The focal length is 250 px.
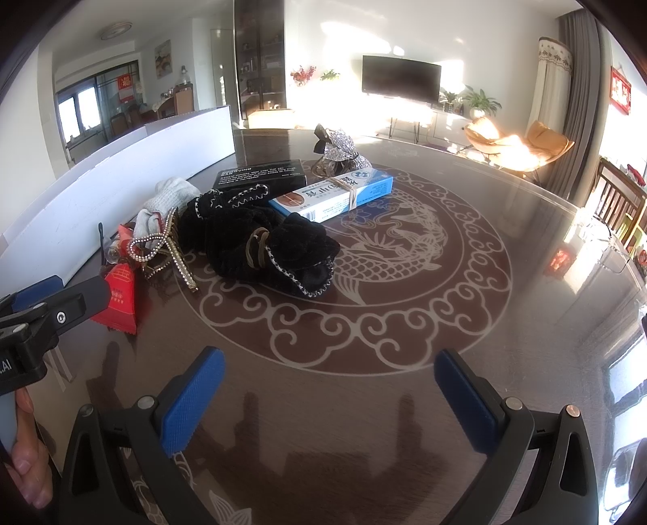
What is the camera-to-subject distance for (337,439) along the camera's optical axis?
0.323 feet

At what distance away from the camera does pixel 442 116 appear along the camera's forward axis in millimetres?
2004

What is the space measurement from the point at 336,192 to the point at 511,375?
0.664 feet

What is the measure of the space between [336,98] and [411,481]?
3141 mm

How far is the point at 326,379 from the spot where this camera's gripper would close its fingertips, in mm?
19

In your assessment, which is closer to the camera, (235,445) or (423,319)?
(235,445)

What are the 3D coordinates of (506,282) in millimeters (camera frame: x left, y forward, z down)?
(-149, 168, 5)

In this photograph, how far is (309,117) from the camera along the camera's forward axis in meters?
2.605

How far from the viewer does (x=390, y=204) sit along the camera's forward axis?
246 millimetres

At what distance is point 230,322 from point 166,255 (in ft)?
0.331

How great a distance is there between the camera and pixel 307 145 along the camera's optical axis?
40.0cm

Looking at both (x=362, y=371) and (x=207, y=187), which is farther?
(x=207, y=187)

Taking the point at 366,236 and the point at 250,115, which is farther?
the point at 250,115

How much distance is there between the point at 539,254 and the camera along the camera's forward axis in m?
0.196

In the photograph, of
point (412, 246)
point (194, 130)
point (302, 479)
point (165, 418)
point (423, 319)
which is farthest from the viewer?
point (194, 130)

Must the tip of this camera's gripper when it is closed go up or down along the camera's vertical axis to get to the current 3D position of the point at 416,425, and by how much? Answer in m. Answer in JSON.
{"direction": "down", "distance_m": 0.038}

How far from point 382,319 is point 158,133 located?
34.2cm

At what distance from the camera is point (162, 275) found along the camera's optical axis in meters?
0.173

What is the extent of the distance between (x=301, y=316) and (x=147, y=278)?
13.3cm

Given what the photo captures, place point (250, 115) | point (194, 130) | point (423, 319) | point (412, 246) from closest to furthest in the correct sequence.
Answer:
point (423, 319), point (412, 246), point (194, 130), point (250, 115)

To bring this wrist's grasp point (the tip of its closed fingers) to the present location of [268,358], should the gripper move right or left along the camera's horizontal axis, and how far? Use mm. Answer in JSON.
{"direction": "left", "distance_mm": 34}

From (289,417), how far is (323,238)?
0.100 meters

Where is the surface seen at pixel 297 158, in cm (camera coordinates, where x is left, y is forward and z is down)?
(4.6, 34.7, -18.0)

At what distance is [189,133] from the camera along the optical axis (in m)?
0.277

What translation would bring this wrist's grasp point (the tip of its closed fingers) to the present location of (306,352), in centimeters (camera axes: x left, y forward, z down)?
(1.3, 0.3, 0.6)

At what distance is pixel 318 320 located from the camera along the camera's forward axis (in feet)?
0.481

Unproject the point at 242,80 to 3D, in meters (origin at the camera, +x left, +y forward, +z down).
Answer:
(1.198, 2.514, -2.735)
